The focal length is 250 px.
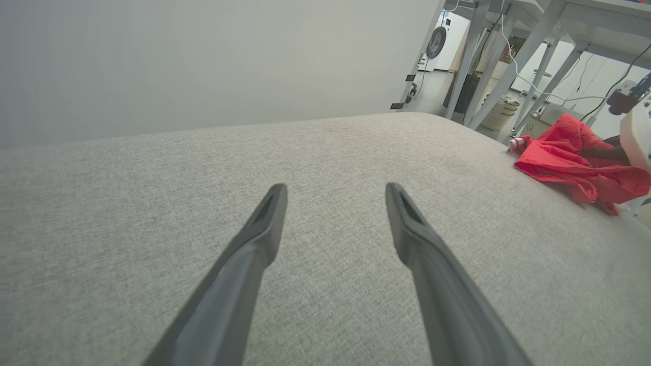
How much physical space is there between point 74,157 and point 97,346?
166 mm

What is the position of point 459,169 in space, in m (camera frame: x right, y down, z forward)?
(0.168, -0.005, 0.311)

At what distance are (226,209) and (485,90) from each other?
1.299 meters

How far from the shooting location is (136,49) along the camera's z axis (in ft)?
1.202

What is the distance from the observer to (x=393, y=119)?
45.8 centimetres

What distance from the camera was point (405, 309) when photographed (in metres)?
0.134

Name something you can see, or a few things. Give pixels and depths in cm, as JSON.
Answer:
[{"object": "garment", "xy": [574, 157], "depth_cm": 35.1}]

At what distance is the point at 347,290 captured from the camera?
0.446ft

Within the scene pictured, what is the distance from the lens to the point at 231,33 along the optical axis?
430mm

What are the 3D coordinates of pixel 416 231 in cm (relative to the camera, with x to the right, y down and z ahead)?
(2.9, 1.8, 7.8)

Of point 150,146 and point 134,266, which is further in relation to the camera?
point 150,146

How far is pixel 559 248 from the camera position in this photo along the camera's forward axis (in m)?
0.222

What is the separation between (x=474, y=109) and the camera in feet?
3.585

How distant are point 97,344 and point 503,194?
35.0 centimetres

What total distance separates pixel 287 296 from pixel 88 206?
5.23 inches

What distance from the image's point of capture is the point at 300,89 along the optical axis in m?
0.575

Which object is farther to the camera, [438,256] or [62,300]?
[62,300]

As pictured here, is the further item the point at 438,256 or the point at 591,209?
the point at 591,209
